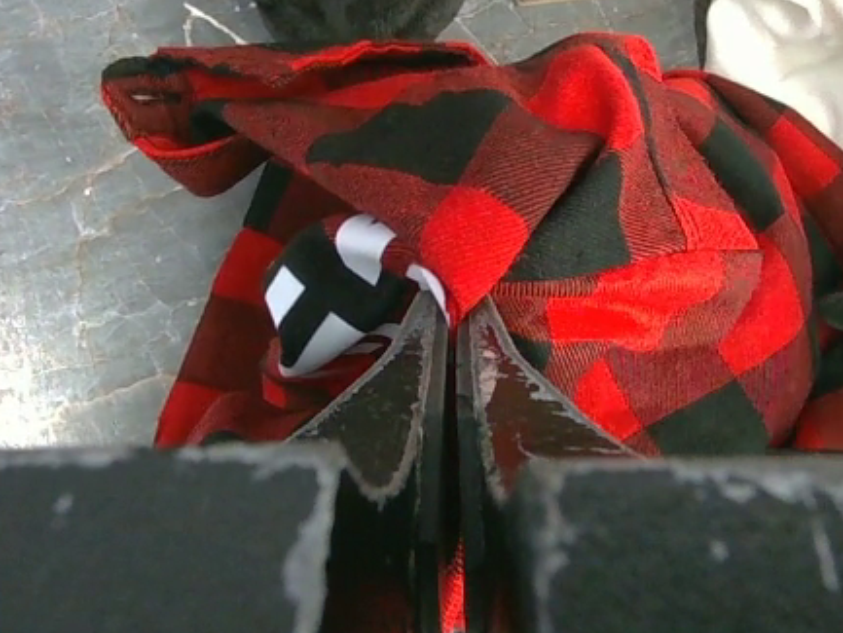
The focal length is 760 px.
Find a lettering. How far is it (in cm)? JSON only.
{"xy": [322, 300], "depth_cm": 15.4}
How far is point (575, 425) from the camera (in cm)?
8.3
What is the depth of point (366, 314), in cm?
15.0
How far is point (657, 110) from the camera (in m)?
0.18
